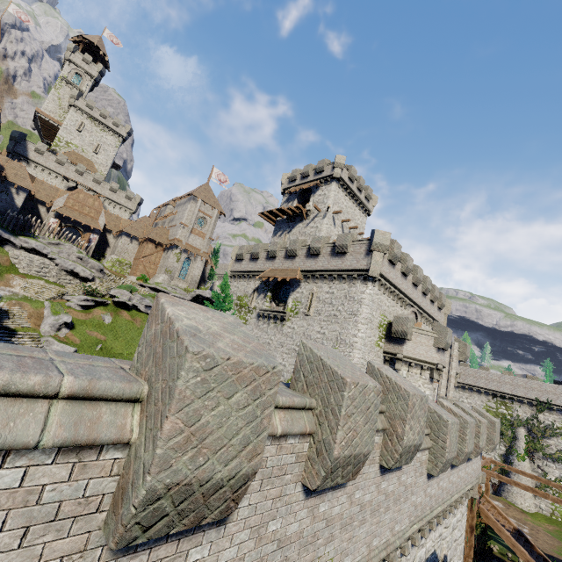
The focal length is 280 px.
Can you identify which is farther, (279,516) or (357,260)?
(357,260)

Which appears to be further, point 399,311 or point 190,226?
point 190,226

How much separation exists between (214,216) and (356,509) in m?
48.3

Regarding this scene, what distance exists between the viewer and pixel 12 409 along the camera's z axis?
218 cm

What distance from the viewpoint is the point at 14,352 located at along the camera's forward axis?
9.20ft

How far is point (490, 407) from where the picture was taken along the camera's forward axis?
42.3 meters

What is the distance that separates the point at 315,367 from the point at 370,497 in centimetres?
377

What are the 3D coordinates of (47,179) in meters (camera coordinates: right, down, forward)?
(-41.33, -17.98, 49.81)

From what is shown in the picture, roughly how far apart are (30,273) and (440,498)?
3979 centimetres

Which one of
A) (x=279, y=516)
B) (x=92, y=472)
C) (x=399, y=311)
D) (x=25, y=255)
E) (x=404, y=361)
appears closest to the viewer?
(x=92, y=472)

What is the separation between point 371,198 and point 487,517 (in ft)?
124

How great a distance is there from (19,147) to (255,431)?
6602 centimetres

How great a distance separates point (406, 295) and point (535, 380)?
29676 mm

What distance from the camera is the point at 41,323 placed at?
24828mm

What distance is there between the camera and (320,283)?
26531mm

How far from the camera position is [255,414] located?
3.20 metres

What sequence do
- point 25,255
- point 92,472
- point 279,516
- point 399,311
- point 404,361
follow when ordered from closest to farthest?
point 92,472 → point 279,516 → point 404,361 → point 399,311 → point 25,255

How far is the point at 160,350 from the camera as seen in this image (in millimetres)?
3004

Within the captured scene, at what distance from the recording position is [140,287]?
41.4 meters

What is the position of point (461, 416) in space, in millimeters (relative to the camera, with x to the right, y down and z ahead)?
(7365, 5537, 11469)

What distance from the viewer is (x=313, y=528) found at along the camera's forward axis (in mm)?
4879

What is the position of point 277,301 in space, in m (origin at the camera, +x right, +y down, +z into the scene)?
(-0.43, 2.23, 30.39)

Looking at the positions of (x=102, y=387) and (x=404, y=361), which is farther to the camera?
(x=404, y=361)
